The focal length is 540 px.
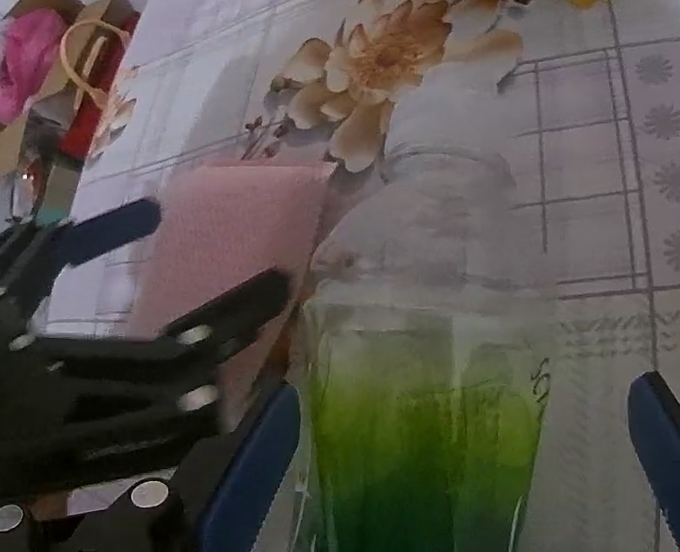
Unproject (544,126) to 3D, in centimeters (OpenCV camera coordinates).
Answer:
(7.8, -5.8, 18.9)

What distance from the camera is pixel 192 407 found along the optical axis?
144 mm

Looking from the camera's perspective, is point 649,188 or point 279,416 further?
point 649,188

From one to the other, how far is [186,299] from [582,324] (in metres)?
0.17

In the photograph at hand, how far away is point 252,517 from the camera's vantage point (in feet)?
0.29

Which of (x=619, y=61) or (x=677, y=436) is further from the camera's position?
(x=619, y=61)

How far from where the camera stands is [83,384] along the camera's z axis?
0.13 m

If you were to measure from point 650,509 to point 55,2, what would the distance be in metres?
1.43

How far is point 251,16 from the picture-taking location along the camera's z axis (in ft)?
1.11

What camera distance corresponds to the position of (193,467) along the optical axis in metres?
0.09

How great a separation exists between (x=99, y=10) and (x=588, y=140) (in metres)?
1.22

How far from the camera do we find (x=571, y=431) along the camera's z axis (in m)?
0.15

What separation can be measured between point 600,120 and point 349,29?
0.16 m

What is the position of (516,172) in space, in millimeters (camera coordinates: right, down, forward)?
(66, -39, 189)

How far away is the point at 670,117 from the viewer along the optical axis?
15.9 centimetres

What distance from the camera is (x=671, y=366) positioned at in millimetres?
138

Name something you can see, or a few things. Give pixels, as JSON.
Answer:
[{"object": "green label", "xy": [409, 488]}]
